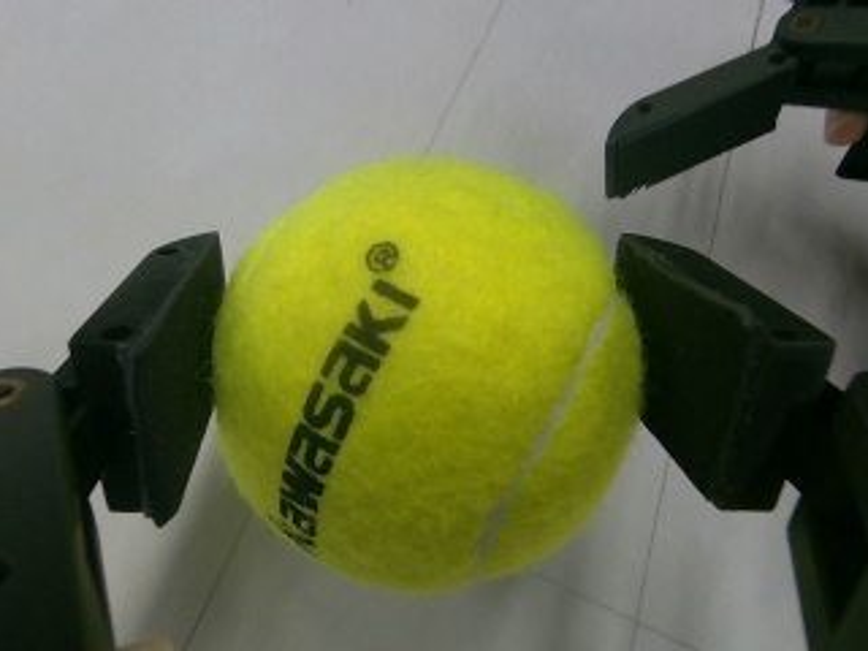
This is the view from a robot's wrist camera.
* **the tennis ball at [424, 351]_width:** 5.4 cm
